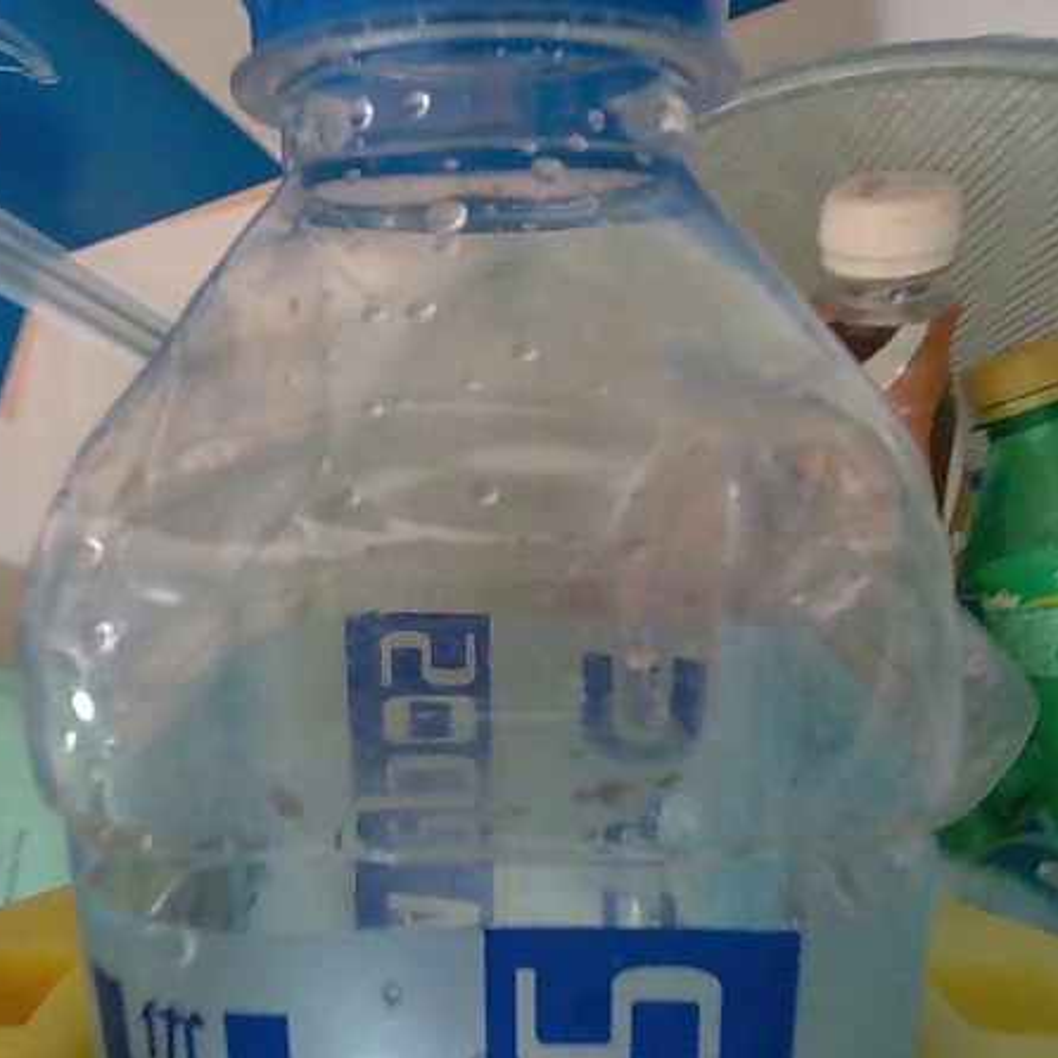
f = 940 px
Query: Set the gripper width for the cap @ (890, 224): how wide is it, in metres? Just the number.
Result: 0.033
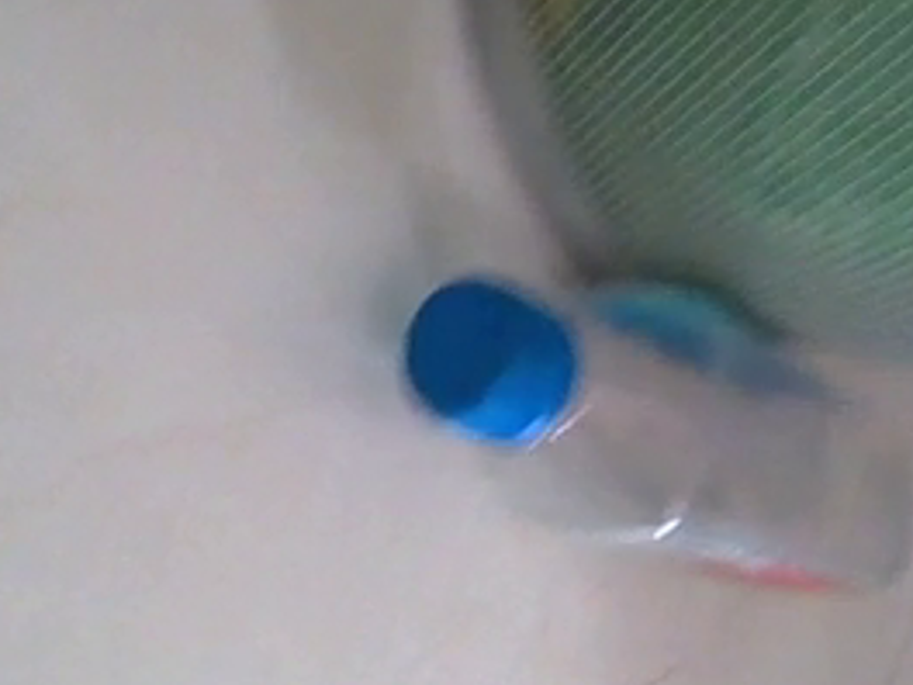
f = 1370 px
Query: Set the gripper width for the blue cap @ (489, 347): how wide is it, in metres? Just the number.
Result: 0.034
